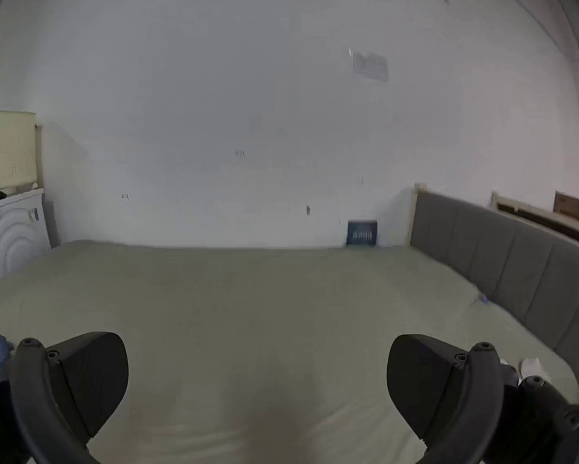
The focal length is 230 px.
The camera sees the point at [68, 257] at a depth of 72.6 centimetres.
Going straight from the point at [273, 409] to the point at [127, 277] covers 64.9 centimetres.
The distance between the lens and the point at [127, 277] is 66.9 centimetres.
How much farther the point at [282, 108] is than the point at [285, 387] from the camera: 59.4 centimetres.
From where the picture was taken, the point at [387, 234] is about 128.3 centimetres away.
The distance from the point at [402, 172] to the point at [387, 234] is 35.4 centimetres.
